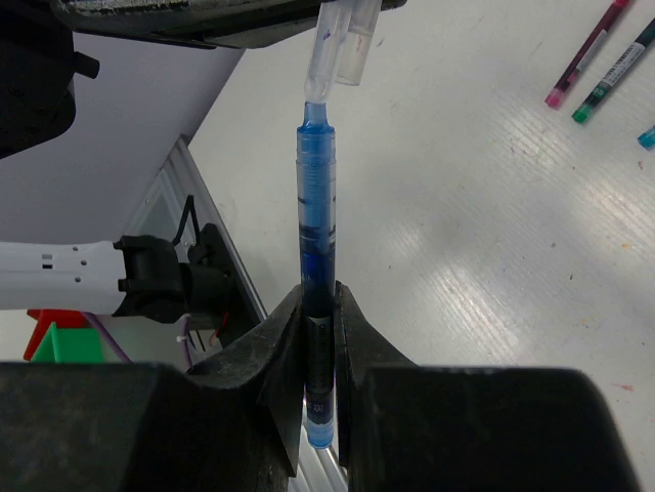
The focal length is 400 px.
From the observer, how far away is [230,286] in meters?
0.52

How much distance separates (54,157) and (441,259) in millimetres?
593

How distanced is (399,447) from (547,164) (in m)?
0.33

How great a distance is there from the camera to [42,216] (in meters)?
0.66

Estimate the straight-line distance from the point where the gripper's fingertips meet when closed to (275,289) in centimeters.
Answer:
34.3

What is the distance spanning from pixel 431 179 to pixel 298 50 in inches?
10.81

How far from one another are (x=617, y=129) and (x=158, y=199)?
0.66 m

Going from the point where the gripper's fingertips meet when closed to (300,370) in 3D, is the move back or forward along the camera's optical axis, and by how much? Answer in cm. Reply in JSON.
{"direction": "back", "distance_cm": 3.5}

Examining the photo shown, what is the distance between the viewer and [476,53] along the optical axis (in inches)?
14.10

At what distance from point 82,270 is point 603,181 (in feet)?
1.47

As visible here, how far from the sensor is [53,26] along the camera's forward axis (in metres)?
0.19

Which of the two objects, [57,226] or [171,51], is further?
[57,226]

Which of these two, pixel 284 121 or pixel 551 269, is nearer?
pixel 551 269

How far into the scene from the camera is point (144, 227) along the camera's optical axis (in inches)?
28.27

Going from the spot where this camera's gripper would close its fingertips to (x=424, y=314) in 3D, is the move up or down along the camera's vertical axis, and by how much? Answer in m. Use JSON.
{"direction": "down", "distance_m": 0.044}

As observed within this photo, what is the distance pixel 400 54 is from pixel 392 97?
0.05 m

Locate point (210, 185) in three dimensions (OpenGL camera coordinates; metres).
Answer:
(-0.188, 0.089, -0.606)

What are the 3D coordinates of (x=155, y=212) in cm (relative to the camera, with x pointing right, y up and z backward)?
(-31.5, 5.4, -70.1)

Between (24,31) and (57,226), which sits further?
(57,226)

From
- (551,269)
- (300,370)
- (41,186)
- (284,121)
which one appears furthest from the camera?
(41,186)

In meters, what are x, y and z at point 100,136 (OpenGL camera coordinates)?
(-0.361, 0.165, -0.614)

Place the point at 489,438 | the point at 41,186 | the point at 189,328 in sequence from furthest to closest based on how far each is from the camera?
the point at 41,186
the point at 189,328
the point at 489,438

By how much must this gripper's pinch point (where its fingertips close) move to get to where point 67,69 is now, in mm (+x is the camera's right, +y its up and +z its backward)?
(-124, 103, -43)

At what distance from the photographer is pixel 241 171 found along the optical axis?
1.835ft

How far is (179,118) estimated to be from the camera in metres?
0.66

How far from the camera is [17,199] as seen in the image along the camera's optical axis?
2.038 feet

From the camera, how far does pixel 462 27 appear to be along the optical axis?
37.1 centimetres
